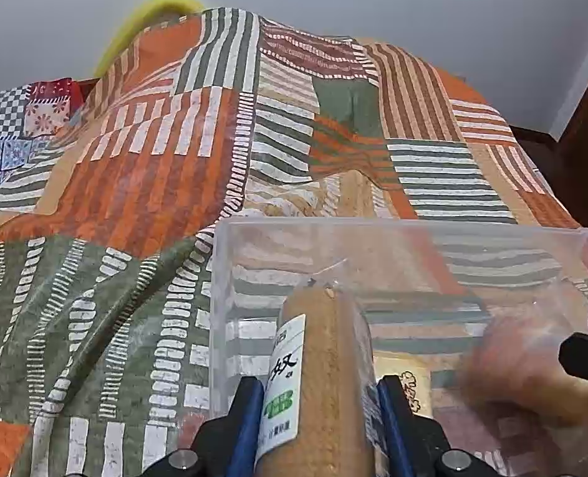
Which is farther away in this picture, pixel (295,363) or pixel (298,17)?
pixel (298,17)
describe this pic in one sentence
A gripper holds a tan, cylindrical wrapped package over a clear plastic bin, with a striped patchwork fabric spread out behind it.
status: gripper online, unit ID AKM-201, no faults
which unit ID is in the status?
AKM-201
Let me know the depth of pixel (488,300).
258 millimetres
If I'm looking through this camera, how far away is pixel (159,299)?
214 millimetres
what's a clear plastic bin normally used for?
Storing and organising items
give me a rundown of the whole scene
A clear plastic bin sits on patchwork fabric in orange, green, tan and white stripes. Dark gripper fingers with blue inner sides hold a tan wrapped package with a white and green label, and other items are visible through the bin. A pale wall and a yellow curved object show at the top.
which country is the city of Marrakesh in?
Morocco
Of the tan cracker roll at (316,386) and the striped patchwork quilt at (149,187), which has the smaller depth?
the tan cracker roll
